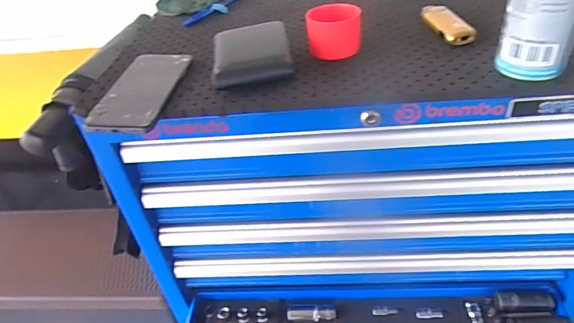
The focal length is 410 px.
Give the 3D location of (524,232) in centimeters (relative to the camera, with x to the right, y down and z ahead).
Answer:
(36.2, 10.9, 62.0)

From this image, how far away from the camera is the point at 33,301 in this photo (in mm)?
1297

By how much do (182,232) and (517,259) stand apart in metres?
0.534

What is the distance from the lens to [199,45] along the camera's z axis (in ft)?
1.921

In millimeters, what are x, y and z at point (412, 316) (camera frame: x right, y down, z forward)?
(201, 248, 653)

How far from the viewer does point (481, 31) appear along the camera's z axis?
0.516 meters

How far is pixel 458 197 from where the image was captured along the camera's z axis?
2.191 feet

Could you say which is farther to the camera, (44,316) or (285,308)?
(44,316)

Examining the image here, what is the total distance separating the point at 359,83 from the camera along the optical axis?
0.451m

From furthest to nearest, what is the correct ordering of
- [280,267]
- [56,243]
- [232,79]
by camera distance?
[56,243]
[280,267]
[232,79]

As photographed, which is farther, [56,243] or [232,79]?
[56,243]

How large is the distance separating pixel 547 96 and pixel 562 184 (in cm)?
19.5

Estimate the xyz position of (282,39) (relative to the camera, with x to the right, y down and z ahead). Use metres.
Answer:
(-0.005, -0.148, 0.490)

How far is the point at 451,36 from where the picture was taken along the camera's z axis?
0.489 meters

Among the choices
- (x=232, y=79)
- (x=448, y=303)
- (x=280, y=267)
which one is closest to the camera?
(x=232, y=79)

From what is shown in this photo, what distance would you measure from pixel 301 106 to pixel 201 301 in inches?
16.94

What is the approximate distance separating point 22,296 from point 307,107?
1267mm

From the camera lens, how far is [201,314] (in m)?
0.692

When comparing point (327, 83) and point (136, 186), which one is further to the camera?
point (136, 186)

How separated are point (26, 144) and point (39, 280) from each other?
3.249 feet

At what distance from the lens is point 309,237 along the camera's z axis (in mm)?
747

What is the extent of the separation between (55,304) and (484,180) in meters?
1.353

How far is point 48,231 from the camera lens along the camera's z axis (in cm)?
127.8
